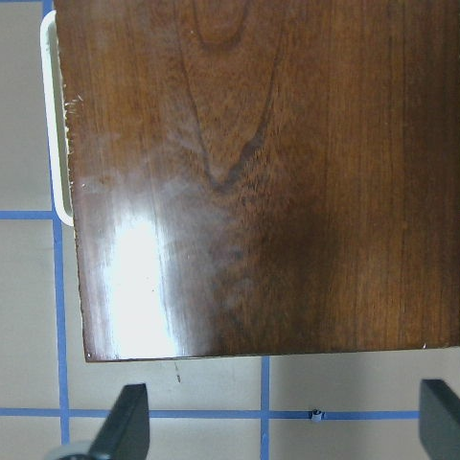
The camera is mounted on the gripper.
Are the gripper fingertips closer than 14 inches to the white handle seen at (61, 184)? Yep.
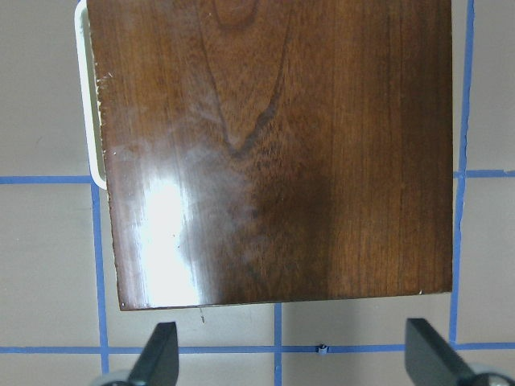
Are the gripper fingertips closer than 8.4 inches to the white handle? Nope.
